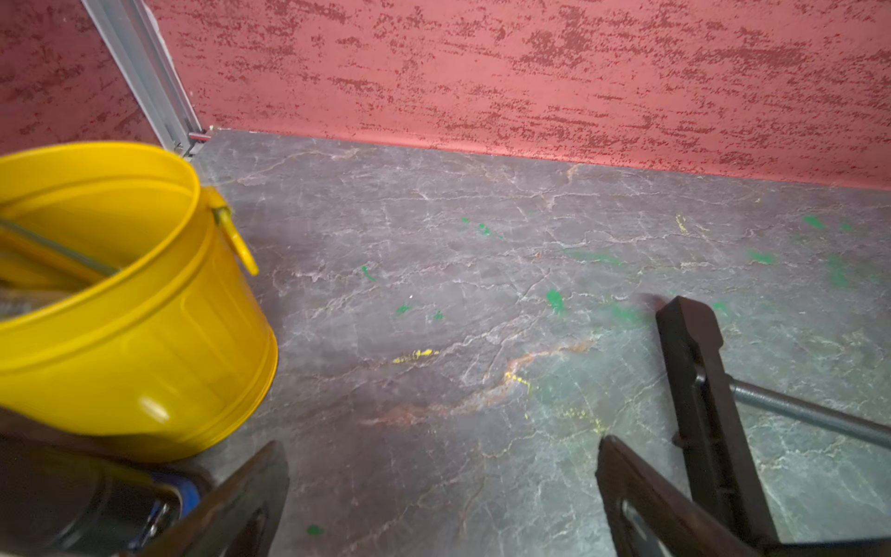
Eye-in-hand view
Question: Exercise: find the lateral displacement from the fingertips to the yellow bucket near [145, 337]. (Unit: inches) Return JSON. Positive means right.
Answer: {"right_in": -4.2}

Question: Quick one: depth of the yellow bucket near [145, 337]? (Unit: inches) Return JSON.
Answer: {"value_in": 4.4}

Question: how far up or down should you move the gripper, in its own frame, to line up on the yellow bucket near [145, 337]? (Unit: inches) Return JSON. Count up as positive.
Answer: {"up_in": 0.8}

